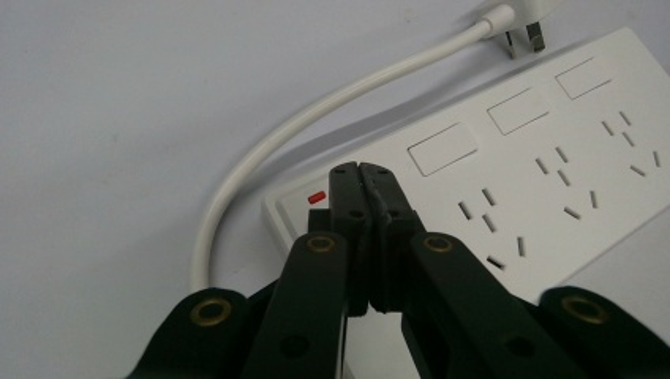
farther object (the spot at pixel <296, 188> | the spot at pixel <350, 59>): The spot at pixel <350, 59>.
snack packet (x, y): Not found.
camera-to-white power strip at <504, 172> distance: 14.4 cm.
